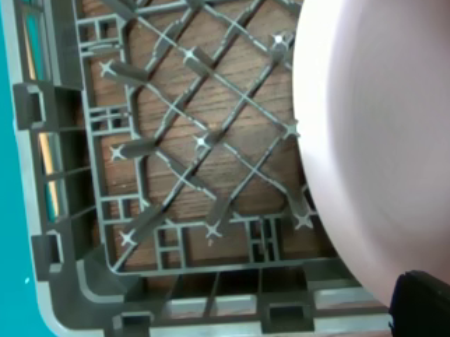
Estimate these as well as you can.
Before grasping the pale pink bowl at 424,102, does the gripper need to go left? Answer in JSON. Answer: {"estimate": false}
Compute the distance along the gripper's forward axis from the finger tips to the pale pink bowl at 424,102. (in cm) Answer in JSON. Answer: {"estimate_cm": 13.1}
